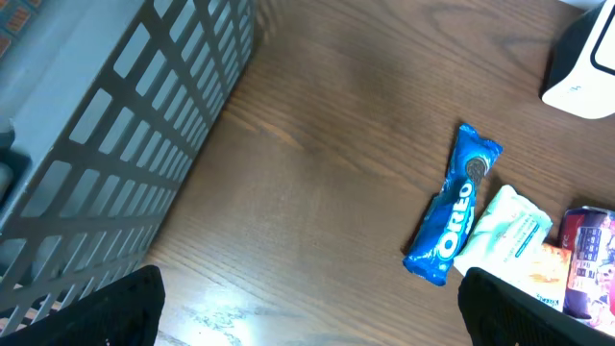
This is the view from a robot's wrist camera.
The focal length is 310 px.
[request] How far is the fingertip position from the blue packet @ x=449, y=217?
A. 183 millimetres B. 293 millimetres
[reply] B. 293 millimetres
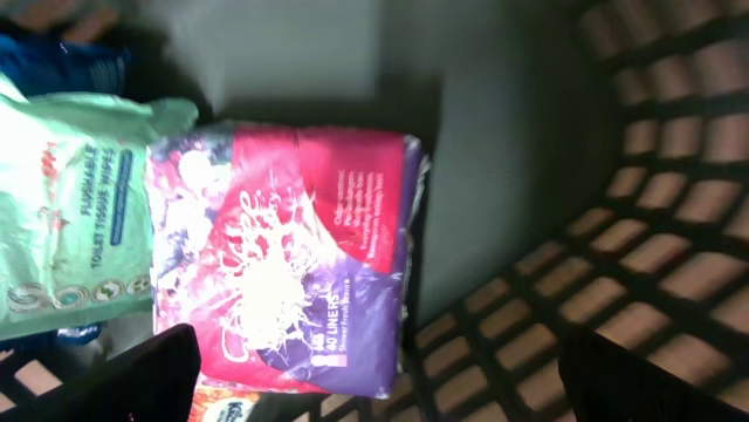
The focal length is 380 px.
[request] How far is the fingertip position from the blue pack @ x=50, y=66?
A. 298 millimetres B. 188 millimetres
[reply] B. 188 millimetres
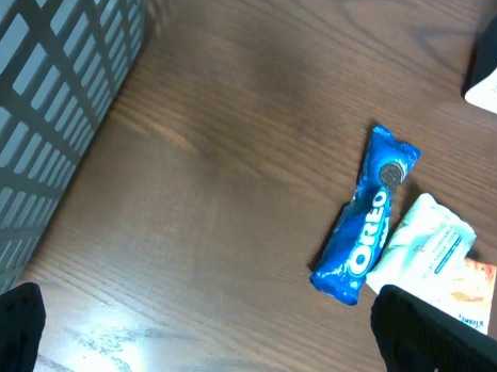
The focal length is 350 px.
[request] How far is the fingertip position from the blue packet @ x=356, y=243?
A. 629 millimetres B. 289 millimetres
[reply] B. 289 millimetres
